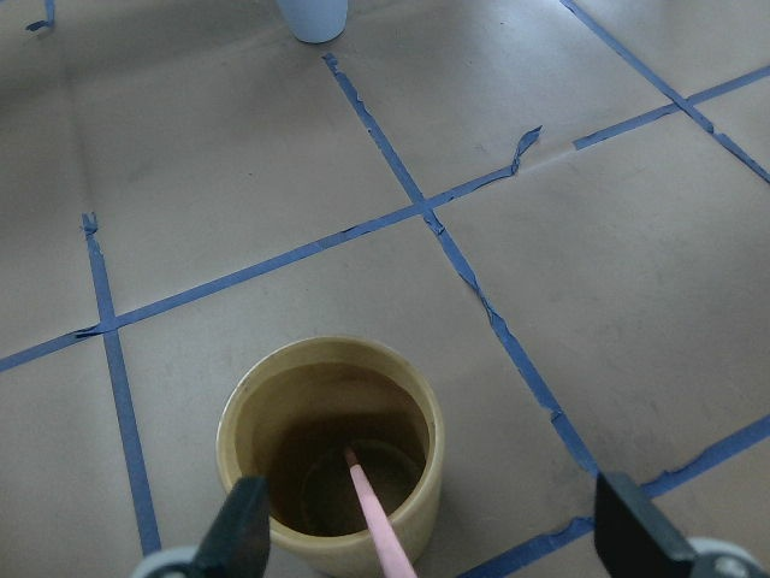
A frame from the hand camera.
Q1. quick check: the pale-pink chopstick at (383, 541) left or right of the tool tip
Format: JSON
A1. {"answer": "left"}

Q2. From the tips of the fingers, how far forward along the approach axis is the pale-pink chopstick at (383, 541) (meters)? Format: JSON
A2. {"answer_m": 0.008}

